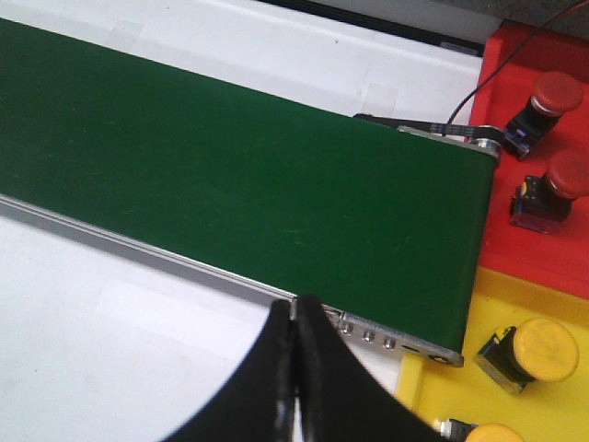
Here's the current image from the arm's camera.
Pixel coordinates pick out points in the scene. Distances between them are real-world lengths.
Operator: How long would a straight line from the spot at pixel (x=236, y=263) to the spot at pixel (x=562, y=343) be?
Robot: Roughly 21.0 centimeters
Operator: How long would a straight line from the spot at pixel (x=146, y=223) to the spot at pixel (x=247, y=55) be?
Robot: Roughly 23.4 centimeters
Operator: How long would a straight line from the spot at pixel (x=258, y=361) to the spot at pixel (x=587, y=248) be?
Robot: Roughly 38.7 centimeters
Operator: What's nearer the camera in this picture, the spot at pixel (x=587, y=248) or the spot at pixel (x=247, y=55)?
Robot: The spot at pixel (x=587, y=248)
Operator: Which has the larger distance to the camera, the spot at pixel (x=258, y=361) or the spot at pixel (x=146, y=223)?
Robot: The spot at pixel (x=146, y=223)
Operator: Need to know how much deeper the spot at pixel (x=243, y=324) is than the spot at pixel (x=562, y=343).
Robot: Roughly 7.8 centimeters
